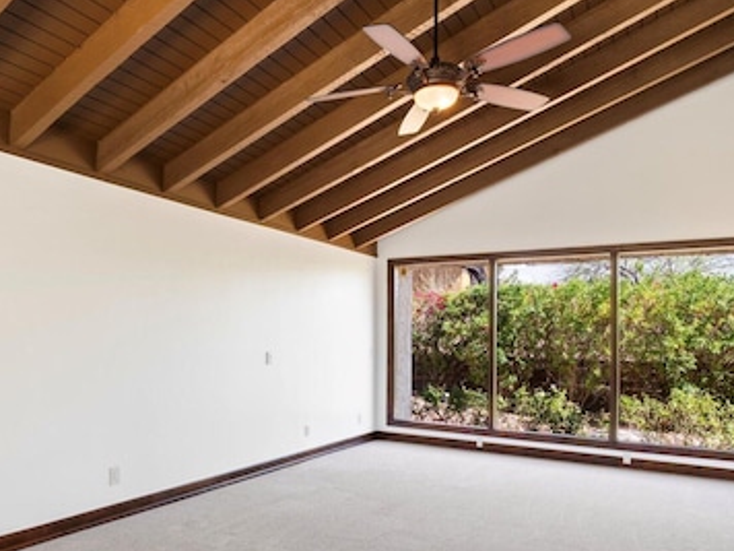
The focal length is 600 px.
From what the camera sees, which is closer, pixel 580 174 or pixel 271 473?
pixel 271 473

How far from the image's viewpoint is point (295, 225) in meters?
6.36

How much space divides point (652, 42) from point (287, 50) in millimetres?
2843

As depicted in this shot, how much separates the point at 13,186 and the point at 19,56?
0.79m

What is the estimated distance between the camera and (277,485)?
5.12 metres

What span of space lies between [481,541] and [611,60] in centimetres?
376

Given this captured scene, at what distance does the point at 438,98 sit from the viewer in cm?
347

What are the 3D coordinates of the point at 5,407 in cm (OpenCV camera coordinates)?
(-225, 82, 347)

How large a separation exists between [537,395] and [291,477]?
2996mm

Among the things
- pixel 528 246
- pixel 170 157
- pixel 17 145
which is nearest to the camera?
pixel 17 145

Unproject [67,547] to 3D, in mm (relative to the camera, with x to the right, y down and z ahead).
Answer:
(-1874, 1698, 3445)

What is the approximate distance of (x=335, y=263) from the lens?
7.10 meters

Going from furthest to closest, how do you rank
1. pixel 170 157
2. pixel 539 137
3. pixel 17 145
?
1. pixel 539 137
2. pixel 170 157
3. pixel 17 145

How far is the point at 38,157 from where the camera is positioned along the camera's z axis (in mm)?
3845

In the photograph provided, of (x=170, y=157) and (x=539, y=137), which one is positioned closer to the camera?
(x=170, y=157)

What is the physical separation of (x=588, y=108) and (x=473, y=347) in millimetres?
2868

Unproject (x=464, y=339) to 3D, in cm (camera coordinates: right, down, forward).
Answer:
(115, 80, 731)

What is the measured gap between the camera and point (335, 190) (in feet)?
20.4

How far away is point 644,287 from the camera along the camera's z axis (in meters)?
6.50

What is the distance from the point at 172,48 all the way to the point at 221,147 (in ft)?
3.12

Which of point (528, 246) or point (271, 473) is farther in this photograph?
point (528, 246)

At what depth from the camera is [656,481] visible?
561cm

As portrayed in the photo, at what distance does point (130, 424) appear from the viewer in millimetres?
4313
